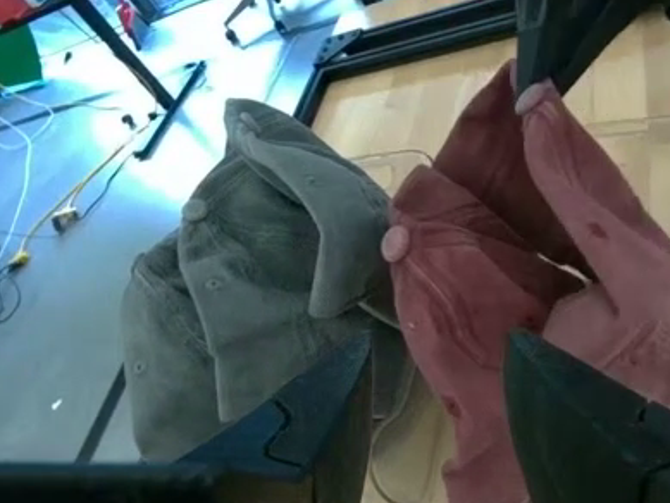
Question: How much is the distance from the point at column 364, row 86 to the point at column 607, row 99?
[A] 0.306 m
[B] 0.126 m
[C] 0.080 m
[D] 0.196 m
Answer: A

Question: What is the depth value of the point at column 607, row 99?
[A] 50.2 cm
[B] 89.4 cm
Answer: A

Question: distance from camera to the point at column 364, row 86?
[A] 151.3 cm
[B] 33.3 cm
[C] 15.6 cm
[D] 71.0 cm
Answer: D

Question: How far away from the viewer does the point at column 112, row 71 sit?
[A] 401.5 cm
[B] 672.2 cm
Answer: A

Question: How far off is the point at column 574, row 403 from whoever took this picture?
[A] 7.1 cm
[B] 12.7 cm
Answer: A

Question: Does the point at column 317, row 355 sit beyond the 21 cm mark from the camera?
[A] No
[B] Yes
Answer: B

